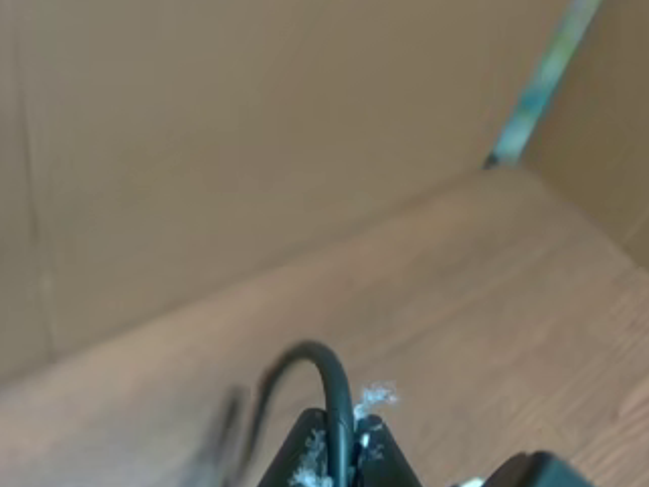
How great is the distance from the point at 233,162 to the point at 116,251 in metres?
0.137

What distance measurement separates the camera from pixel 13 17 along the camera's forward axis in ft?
1.326

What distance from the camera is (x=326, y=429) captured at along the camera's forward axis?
0.091 meters

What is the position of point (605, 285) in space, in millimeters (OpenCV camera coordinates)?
(395, 59, 909)

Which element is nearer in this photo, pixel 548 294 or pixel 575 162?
pixel 548 294

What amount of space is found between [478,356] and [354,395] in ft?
0.549

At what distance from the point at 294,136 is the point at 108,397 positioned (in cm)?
31.3

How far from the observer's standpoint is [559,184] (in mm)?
1028

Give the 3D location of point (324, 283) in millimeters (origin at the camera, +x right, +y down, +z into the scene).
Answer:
(1, 48, 804)

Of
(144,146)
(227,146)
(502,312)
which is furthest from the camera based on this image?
(502,312)

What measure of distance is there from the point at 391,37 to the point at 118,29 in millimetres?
297

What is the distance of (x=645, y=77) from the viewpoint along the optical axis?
857mm

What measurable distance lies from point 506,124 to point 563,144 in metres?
0.097

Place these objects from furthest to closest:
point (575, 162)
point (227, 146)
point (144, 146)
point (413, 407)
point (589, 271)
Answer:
point (575, 162)
point (589, 271)
point (413, 407)
point (227, 146)
point (144, 146)

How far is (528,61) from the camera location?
2.911ft

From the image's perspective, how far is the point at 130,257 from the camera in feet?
2.082

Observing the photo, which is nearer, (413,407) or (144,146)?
(144,146)

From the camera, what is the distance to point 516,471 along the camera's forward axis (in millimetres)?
348

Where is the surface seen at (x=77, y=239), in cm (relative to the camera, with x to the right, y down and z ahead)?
(-21.1, -0.4, 57.2)

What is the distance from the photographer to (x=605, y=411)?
76.0 cm

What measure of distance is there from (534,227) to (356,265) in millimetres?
304

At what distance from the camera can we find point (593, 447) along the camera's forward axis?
0.722 m

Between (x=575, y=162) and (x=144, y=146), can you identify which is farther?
(x=575, y=162)
